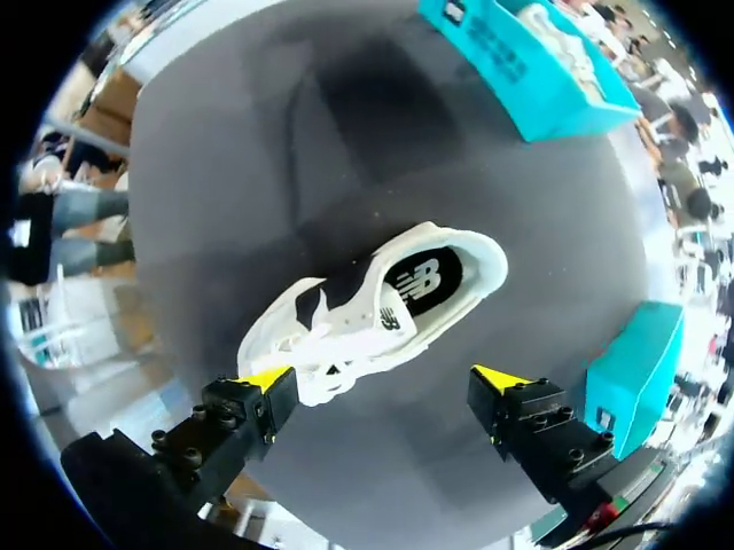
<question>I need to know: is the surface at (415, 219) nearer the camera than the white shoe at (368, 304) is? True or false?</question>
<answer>false</answer>
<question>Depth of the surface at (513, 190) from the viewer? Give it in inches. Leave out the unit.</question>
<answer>10.9</answer>
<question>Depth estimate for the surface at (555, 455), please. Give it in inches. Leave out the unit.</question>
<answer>1.5</answer>
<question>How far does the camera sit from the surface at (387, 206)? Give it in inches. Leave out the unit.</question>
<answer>10.5</answer>
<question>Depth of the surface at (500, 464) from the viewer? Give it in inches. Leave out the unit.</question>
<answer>12.3</answer>
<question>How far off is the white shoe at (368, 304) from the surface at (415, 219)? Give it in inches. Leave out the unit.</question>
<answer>5.6</answer>
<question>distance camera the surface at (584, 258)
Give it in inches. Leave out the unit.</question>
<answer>11.6</answer>
